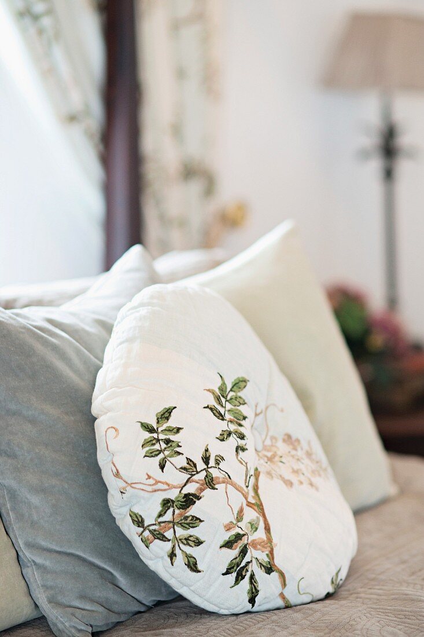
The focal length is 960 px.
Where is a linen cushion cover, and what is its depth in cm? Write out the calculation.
Pixel: (214, 457)
Endpoints: (135, 297), (288, 605)
Size in pixels = √((288 − 135)² + (605 − 297)²) = 344 px
Physical size ≈ 39.0 cm
Depth = focal length × physical size ÷ size in pixels = 960 × 39.0 ÷ 344 = 108.8 cm
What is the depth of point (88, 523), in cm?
109.4
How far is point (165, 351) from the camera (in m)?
1.12
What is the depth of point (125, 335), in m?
1.12
